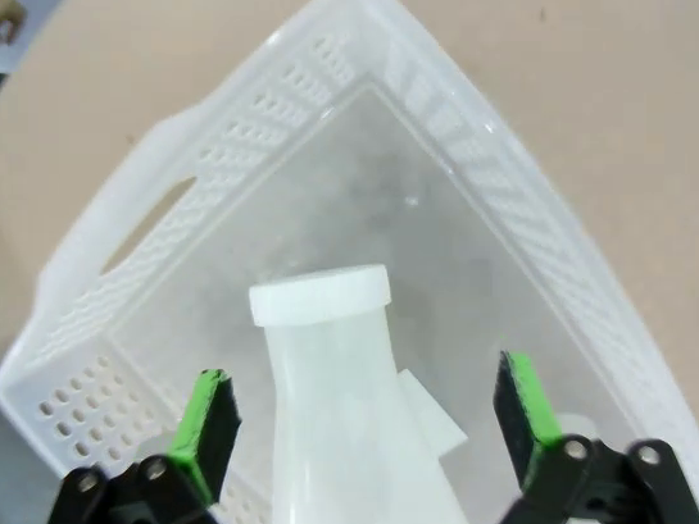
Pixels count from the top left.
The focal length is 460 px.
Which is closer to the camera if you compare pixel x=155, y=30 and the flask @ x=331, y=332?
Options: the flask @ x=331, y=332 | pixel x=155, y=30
the flask @ x=331, y=332
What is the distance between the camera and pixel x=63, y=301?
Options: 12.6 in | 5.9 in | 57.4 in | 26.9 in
5.9 in
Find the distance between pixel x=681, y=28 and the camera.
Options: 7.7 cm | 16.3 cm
16.3 cm
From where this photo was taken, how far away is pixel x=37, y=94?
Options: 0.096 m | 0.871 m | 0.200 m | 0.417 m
0.200 m
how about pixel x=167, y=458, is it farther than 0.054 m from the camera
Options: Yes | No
Yes
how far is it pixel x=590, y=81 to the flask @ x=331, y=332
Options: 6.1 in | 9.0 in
6.1 in
